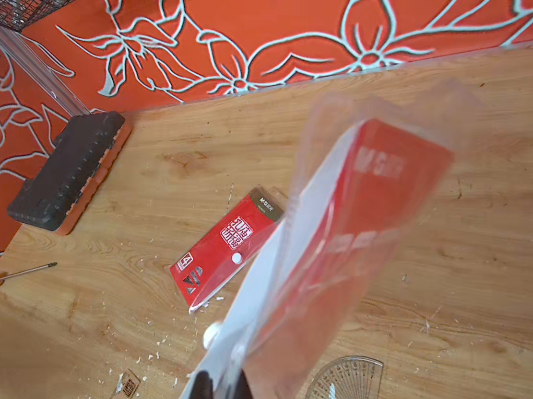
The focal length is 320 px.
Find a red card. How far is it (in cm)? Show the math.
Position in the image: (229, 245)
Edges: (180, 292), (275, 201)
Span in the image = √((275 − 180)² + (292 − 201)²) = 132 px
Physical span ≈ 16.9 cm
Depth = focal length × physical span ÷ span in the image = 320 × 16.9 ÷ 132 = 41.0 cm
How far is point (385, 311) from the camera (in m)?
0.305
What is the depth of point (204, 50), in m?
0.591
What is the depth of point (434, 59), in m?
0.435
